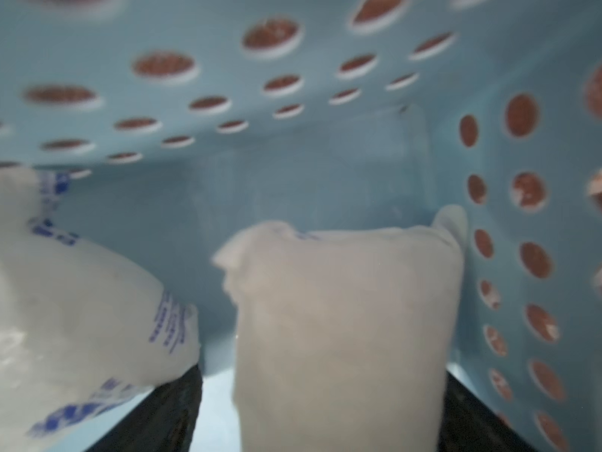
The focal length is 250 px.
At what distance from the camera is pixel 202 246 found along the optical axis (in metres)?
0.094

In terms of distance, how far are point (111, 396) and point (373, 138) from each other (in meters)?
0.107

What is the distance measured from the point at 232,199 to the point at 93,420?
0.330ft

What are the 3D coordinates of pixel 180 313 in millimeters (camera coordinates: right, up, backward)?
(-42, -29, -91)

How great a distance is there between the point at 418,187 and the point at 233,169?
0.217 feet

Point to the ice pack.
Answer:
(347, 305)

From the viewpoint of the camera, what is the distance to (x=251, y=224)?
0.305ft

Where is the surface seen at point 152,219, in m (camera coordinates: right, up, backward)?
(-0.053, 0.002, -0.093)

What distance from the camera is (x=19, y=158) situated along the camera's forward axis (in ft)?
0.208

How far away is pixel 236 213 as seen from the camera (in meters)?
0.092

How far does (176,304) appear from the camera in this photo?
0.302 ft

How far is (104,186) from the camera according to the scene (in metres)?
0.092

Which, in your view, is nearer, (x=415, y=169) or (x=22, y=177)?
(x=22, y=177)

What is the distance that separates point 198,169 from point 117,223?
35 mm

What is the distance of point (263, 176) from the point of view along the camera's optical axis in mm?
90

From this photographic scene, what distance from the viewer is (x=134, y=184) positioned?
92mm

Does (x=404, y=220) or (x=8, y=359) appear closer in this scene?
(x=8, y=359)

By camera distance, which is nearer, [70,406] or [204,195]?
[70,406]
